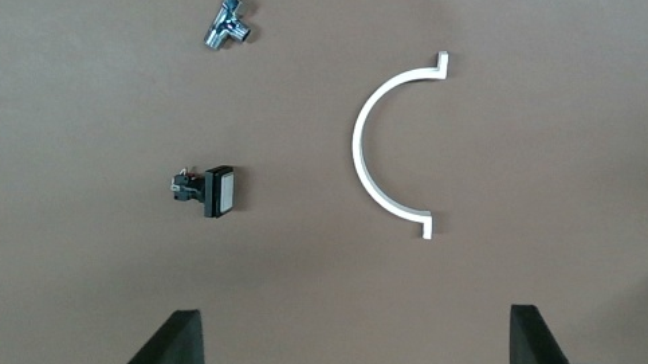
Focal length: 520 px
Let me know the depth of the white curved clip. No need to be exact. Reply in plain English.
Maybe 0.55 metres.
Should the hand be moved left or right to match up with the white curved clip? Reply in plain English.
For the white curved clip, it's right.
